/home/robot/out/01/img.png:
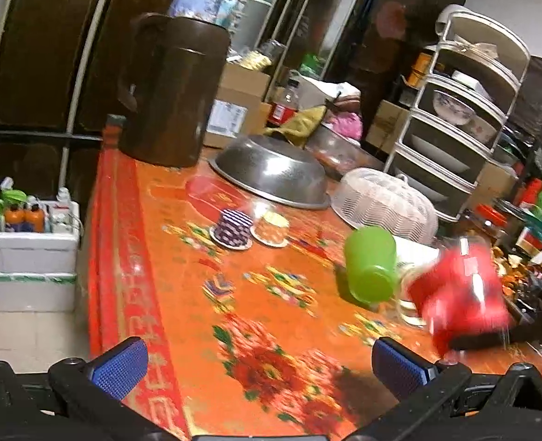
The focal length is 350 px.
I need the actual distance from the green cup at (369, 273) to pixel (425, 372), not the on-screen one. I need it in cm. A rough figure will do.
29 cm.
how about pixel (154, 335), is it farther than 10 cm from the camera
Yes.
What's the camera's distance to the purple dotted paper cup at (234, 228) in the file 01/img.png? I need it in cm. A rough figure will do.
40 cm.
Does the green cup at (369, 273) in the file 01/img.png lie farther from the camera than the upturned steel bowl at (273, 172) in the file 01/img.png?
No.
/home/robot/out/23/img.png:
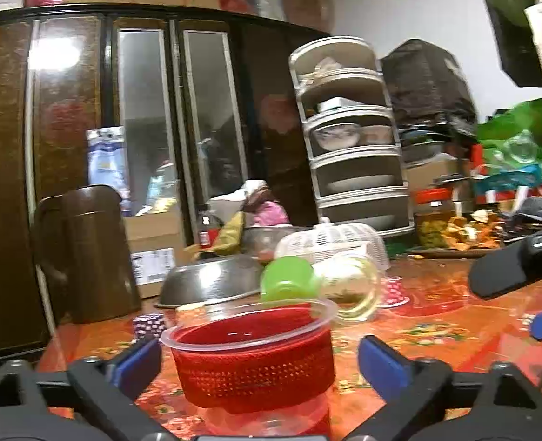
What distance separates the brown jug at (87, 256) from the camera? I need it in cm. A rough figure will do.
58 cm.
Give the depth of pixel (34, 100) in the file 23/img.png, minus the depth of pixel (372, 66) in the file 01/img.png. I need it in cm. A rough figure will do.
-39 cm.
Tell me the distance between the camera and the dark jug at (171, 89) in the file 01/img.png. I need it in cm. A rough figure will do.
53 cm.
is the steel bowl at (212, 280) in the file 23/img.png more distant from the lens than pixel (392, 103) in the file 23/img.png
No.
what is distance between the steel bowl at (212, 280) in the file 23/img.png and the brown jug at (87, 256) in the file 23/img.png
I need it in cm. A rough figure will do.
24 cm.
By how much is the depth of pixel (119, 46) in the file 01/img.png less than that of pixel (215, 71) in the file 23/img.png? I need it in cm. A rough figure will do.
57 cm.
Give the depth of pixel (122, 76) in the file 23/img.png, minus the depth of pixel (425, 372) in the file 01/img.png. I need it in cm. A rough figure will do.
119 cm.
